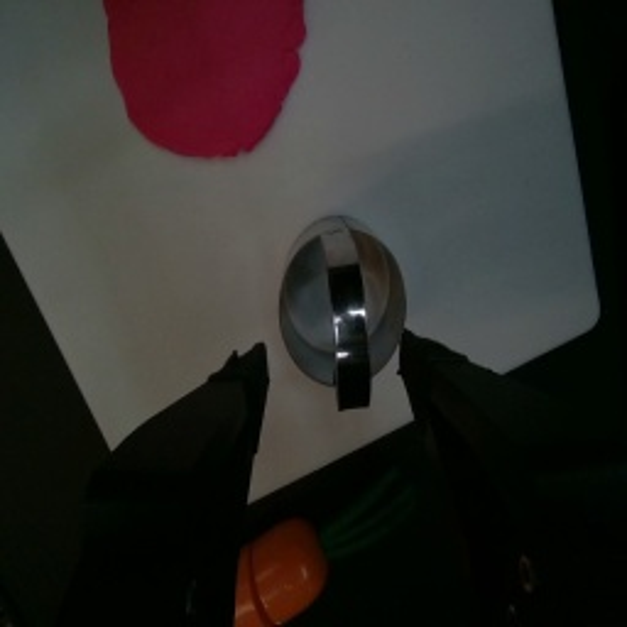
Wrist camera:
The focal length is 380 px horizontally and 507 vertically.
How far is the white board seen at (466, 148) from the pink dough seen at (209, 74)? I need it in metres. Roughly 0.118 meters in a straight line.
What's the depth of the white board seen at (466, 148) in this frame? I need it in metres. The depth is 0.177 meters.
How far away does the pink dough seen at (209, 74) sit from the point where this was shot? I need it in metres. The camera is 0.162 meters from the pink dough seen at (209, 74).
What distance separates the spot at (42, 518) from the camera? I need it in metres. It's roughly 0.207 meters from the lens.
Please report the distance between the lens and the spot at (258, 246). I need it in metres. The camera is 0.181 meters from the spot at (258, 246).
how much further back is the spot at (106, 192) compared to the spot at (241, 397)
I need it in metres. By about 0.060 meters.
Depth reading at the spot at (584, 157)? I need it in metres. Roughly 0.183 meters.
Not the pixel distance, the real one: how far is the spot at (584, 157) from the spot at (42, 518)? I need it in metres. 0.312 meters
